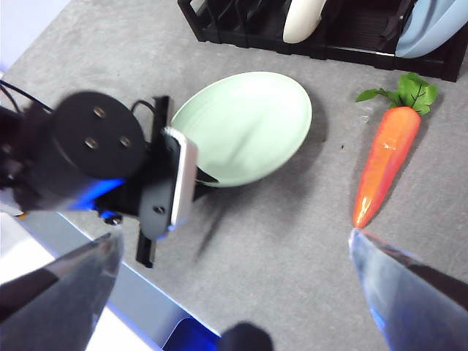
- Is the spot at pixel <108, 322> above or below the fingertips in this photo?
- Below.
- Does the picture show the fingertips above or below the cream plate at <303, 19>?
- Below.
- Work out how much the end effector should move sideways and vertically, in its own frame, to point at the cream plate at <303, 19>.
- 7.6 centimeters to the right / 10.2 centimeters up.
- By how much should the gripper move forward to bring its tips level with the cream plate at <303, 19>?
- Approx. 31.1 centimeters.
